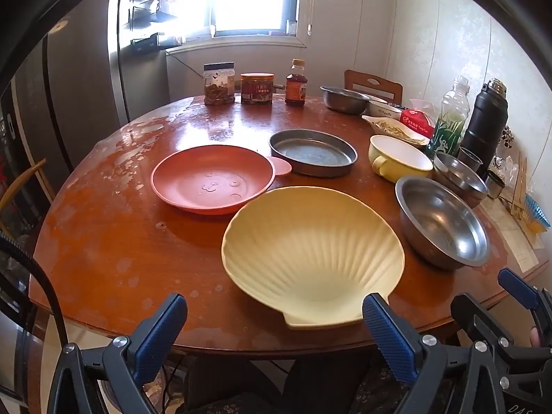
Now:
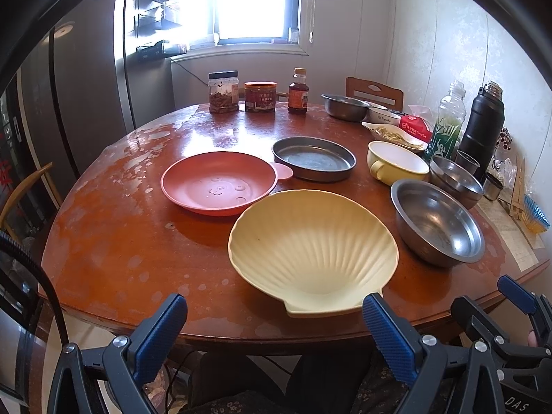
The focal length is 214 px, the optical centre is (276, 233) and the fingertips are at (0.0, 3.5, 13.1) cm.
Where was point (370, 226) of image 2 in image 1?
[375, 226]
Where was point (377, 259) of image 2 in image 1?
[381, 262]
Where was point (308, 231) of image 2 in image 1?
[309, 232]
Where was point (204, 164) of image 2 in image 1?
[197, 158]
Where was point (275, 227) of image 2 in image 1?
[273, 228]
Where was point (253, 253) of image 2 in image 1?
[249, 256]
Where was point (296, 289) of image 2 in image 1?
[295, 296]
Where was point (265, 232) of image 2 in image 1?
[262, 233]
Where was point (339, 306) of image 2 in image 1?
[342, 317]
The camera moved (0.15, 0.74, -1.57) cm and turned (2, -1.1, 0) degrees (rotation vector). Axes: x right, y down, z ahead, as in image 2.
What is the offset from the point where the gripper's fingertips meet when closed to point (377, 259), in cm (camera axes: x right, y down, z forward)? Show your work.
Match in image 1: (381, 262)
Lens distortion: small
Without the rotation = (381, 262) rotated by (-2, 1.1, 0) degrees = (387, 270)
Shift in y = 270 − 259 = 11 px
Pixels from centre = 270 − 233 = 37 px
Depth = (focal length × move down − pixels from centre × move ahead) / shift = (214 × 0.74 − 37 × (-1.57)) / 11 = (158.36 − (-58.09)) / 11 = 216.45 / 11 = 19.7 cm
Right of the camera ≈ 10.2 cm
Down from the camera ≈ 2.7 cm
From the fingertips = (right, down, depth) − fingertips = (10.2, 2.7, 19.7) − (0.0, 3.5, 13.1) = (10.2, -0.8, 6.6) cm
Would the fingertips close on that exact spot? no
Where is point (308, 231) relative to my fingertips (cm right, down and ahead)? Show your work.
Match in image 1: (309, 232)
Lens distortion: small
Without the rotation = (309, 232) rotated by (-2, 1.1, 0) degrees = (313, 239)
Shift in y = 239 − 231 = 8 px, too small to triangulate
Depth by eye ≈ 21.9 cm
Right of the camera ≈ 3.4 cm
Down from the camera ≈ -0.1 cm
From the fingertips = (right, down, depth) − fingertips = (3.4, -0.1, 21.9) − (0.0, 3.5, 13.1) = (3.4, -3.6, 8.8) cm
Would the fingertips close on that exact spot? no
